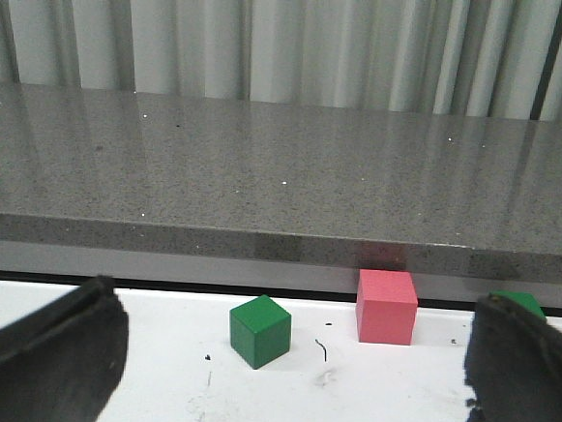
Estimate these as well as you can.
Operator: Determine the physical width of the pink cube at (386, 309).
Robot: 6.8 centimeters
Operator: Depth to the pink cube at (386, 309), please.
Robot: 52.0 centimeters
